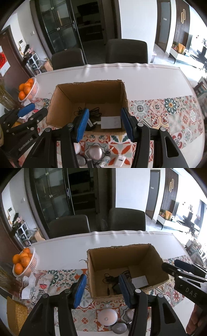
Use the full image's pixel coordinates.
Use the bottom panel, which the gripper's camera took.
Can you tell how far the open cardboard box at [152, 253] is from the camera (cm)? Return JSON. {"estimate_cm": 25.6}
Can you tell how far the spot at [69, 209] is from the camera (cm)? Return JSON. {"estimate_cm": 119.3}
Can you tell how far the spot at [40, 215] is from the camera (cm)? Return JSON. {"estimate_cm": 109.7}
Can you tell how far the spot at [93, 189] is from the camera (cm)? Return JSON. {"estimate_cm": 216.3}
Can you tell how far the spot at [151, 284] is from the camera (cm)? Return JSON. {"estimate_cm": 26.6}
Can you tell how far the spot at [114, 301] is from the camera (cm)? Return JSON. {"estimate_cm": 28.0}
